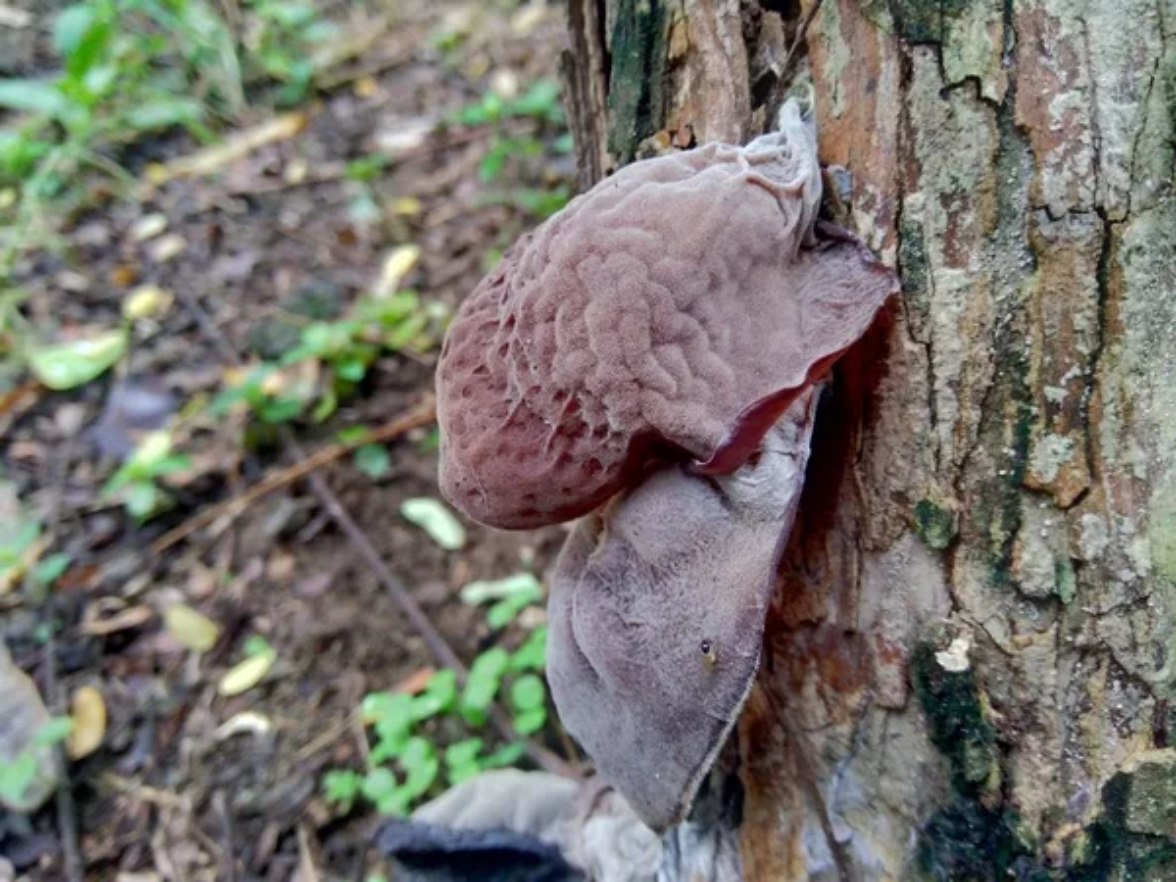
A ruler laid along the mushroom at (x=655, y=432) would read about 10 centimeters.
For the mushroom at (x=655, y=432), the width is 6 centimeters.
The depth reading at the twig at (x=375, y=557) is 37 centimeters.
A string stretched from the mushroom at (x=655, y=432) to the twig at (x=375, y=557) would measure 20 centimeters.
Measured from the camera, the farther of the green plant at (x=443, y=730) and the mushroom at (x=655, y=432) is the green plant.
